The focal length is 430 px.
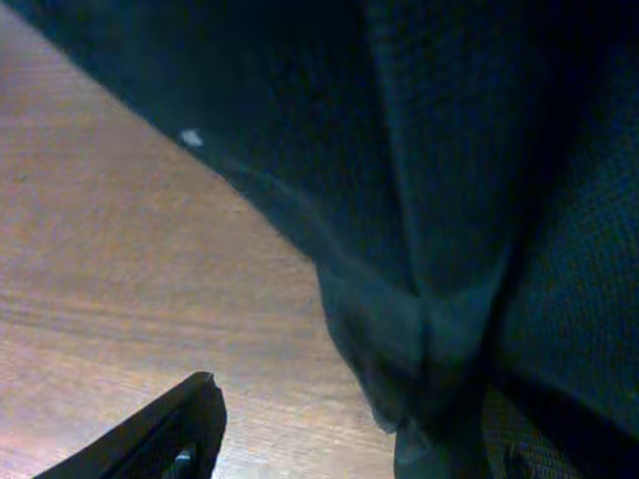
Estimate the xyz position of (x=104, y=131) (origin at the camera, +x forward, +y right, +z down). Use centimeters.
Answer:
(31.4, -15.1, -7.7)

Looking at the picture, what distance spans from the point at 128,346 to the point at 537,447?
0.747ft

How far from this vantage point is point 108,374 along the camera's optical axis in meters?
0.24

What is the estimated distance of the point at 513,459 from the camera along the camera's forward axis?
79 mm

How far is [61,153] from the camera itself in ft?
1.05

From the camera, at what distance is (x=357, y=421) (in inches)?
7.58

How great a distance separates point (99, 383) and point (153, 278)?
6.3cm

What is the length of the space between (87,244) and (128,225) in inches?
1.21

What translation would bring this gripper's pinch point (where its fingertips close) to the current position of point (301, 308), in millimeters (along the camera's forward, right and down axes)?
(125, -15, 0)

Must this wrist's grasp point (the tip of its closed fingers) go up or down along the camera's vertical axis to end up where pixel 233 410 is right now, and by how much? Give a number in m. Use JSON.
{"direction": "down", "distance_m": 0.049}

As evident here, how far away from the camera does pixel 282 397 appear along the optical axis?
8.17 inches

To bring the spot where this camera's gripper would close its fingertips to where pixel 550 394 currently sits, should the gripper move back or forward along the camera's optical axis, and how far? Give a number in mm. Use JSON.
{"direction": "back", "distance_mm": 18}

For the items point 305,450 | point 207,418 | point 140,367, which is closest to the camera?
point 207,418

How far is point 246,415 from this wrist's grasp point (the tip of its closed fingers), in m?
0.13

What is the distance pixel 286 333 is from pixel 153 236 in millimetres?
108

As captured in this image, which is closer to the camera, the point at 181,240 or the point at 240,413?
the point at 240,413

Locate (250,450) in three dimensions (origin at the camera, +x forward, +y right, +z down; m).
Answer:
(0.204, -0.032, 0.099)

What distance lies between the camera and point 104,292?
0.26 meters

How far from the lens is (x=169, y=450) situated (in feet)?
0.25

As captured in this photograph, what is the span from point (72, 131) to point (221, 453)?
0.25 m

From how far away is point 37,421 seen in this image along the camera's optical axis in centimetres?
24.8

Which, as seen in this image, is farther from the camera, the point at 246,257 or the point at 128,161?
the point at 128,161

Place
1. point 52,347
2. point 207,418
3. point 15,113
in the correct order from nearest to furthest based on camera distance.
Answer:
point 207,418 → point 52,347 → point 15,113

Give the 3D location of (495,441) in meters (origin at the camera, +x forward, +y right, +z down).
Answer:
(0.087, 0.037, 0.042)

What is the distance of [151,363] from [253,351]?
0.198 ft

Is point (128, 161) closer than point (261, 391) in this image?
No

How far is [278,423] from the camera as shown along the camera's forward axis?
0.669 ft
